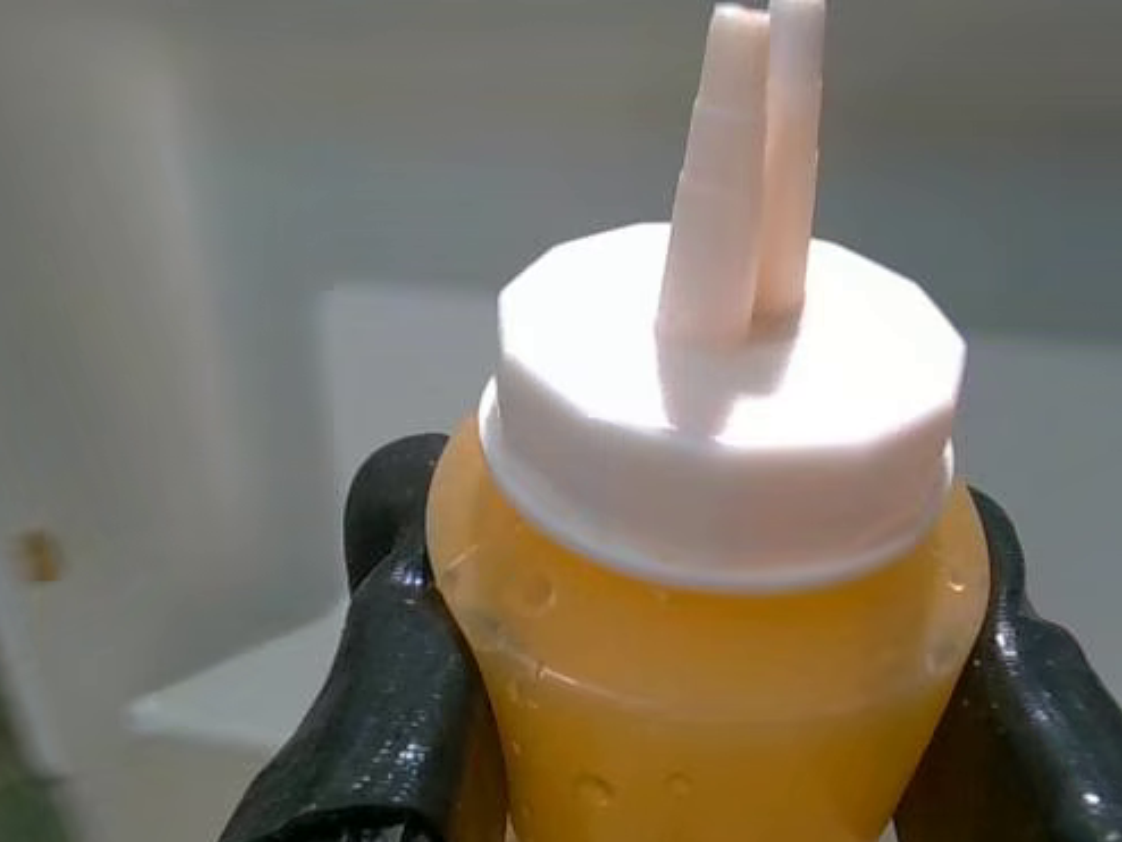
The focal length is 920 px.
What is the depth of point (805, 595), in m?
0.062
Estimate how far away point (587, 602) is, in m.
0.062
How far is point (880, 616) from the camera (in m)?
0.065
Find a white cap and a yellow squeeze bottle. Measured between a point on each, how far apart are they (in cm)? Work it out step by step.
White cap: at (764, 466), depth: about 5.7 cm
Yellow squeeze bottle: at (707, 539), depth: about 5.9 cm
Gap in the image plane: about 0.6 cm
Depth gap = 5.9 - 5.7 = 0.2 cm
Total distance = sqrt(gap in the image plane^2 + depth gap^2) = sqrt(0.6^2 + 0.2^2) = 0.6 cm
